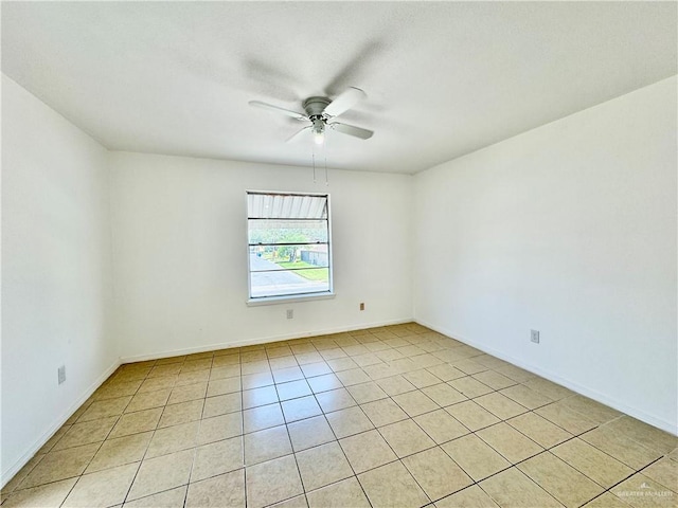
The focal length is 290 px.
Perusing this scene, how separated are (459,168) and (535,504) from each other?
3.19m

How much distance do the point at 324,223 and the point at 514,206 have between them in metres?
2.29

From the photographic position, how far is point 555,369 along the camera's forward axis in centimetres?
258

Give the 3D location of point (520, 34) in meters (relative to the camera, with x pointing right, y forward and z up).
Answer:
(0.90, 1.42, 1.09)

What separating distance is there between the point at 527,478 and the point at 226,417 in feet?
6.50

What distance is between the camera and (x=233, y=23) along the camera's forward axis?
1.31 m

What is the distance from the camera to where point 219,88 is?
185 centimetres

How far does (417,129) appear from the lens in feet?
8.61

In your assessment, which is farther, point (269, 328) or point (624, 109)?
point (269, 328)

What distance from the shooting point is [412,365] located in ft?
9.80

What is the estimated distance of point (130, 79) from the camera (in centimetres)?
174

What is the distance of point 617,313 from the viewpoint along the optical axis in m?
2.16

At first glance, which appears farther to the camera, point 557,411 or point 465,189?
point 465,189

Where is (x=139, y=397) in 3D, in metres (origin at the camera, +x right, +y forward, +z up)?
(-1.72, 2.46, -1.24)

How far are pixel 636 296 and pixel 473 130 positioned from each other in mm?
1819

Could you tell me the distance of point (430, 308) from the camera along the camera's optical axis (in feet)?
13.7

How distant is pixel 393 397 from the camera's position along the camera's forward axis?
2402 millimetres

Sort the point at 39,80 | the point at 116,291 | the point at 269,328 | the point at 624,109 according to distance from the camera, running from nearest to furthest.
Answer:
the point at 39,80 < the point at 624,109 < the point at 116,291 < the point at 269,328

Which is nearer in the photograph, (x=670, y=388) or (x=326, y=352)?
(x=670, y=388)

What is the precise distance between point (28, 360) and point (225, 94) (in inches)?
83.2

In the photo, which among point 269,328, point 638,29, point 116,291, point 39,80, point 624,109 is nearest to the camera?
point 638,29

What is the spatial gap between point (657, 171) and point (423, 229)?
98.0 inches

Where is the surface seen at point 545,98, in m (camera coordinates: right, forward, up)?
(1.51, 2.09, 1.14)
